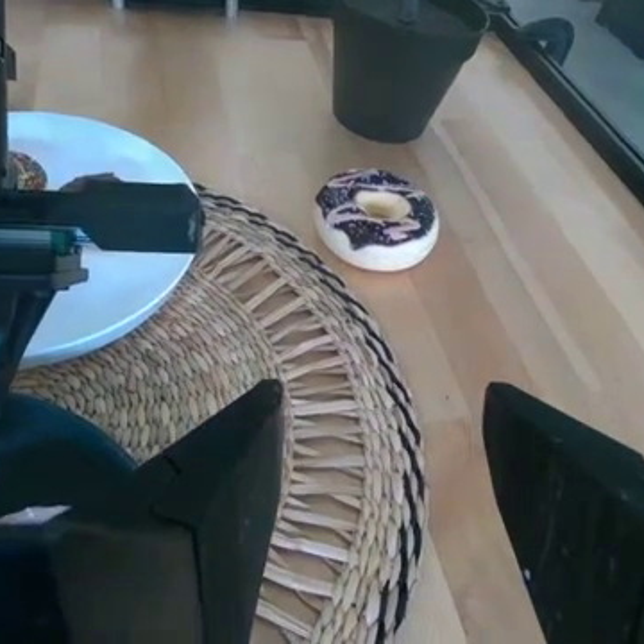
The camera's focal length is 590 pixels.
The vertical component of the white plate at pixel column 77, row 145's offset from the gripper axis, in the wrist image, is 0.032 meters up.
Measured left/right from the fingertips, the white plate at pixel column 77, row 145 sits 0.177 meters left.
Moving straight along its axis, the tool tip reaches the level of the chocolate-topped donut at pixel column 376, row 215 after 0.282 meters.
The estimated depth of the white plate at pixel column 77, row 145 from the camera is 0.374 meters.
